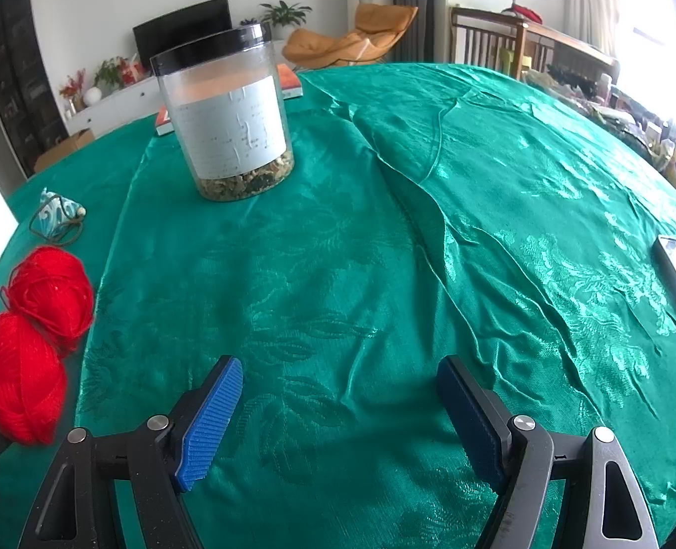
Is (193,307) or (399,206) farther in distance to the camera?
(399,206)

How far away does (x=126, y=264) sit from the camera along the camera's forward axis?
0.173 m

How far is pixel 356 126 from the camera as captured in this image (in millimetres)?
269

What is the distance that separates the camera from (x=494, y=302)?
135 mm

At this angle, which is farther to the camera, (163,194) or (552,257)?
(163,194)

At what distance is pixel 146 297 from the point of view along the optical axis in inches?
6.00

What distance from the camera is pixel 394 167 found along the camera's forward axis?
8.43 inches

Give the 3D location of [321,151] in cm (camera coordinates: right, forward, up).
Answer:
(-1.4, 24.1, 10.3)

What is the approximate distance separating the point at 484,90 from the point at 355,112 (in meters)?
0.260

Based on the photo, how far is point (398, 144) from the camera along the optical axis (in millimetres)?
240

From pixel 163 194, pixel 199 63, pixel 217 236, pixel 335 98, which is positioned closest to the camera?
pixel 199 63

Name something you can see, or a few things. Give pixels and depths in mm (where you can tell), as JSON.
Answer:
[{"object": "clear plastic jar", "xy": [230, 124]}, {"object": "glossy patterned green cloth", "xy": [439, 248], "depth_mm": 154}]

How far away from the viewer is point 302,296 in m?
0.146

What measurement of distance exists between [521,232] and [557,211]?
5.3cm

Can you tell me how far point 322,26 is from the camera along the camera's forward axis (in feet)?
6.740

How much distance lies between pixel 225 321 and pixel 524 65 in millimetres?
2229

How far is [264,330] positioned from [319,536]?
9.1 centimetres

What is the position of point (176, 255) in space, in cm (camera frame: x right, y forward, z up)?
(-10.1, 17.3, 1.2)
